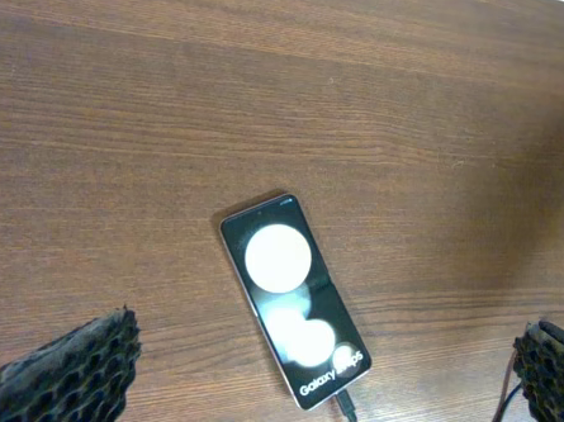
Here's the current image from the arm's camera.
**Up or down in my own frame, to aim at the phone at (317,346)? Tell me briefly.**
Down, toward the phone at (317,346).

